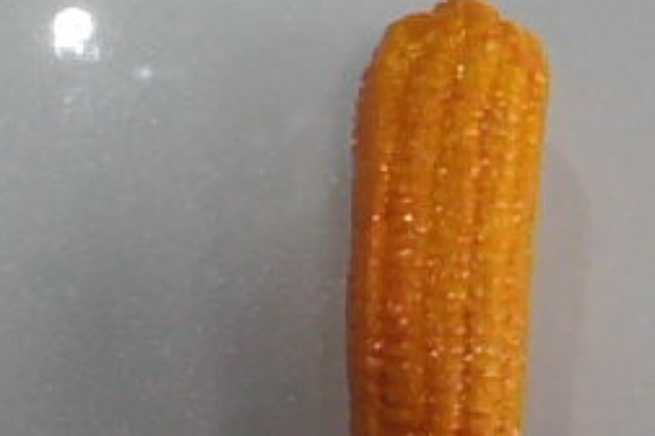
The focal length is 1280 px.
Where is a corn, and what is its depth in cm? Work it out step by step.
Position in the image: (448, 128)
Edge pixels: (348, 281), (527, 295)
Size in the image = sqrt((527 - 348)^2 + (295 - 281)^2) = 180 px
Physical size ≈ 4.0 cm
Distance from the camera = focal length * physical size / size in the image = 1280 * 4.0 / 180 = 28.4 cm
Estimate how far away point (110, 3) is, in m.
0.38
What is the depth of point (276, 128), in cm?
35.5
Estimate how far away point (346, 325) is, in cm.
30.0
